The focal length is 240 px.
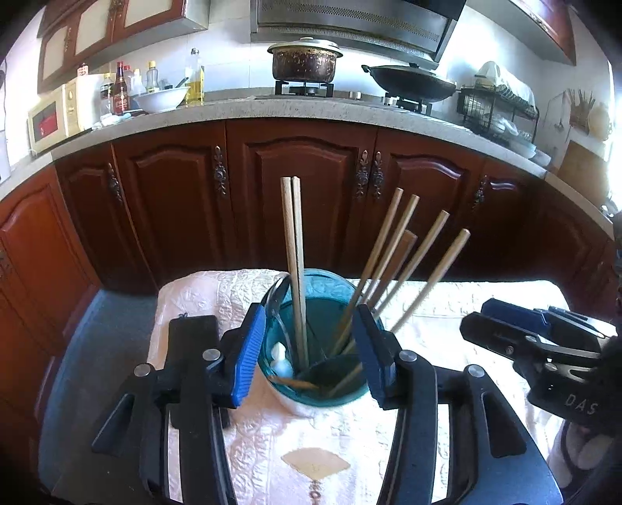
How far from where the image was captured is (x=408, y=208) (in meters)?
0.197

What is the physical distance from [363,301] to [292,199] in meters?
0.115

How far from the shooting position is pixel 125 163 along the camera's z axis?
558 millimetres

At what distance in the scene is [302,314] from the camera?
9.11 inches

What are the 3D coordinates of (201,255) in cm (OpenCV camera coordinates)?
(-38.2, 0.4, 80.3)

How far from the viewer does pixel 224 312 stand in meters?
0.320

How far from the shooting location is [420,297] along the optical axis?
182 mm

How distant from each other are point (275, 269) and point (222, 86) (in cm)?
90.2

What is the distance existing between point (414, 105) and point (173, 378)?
1.017 m

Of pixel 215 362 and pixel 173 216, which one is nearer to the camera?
pixel 215 362

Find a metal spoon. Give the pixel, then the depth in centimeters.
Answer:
(278,303), 21.8 centimeters

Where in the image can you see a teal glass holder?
(331, 396)

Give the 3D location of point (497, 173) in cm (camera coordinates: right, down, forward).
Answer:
(67.4, -28.6, 61.6)

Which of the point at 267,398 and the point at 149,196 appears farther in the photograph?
the point at 149,196

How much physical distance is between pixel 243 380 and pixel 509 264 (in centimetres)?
125.4

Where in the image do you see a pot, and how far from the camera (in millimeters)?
(305, 62), 563 millimeters

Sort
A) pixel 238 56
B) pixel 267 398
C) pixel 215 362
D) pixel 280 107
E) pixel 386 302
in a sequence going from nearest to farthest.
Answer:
pixel 215 362, pixel 386 302, pixel 267 398, pixel 280 107, pixel 238 56

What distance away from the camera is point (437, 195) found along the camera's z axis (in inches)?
26.77

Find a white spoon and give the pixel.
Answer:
[280,356]

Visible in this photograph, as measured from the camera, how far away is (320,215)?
726 millimetres

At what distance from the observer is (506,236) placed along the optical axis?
774 mm
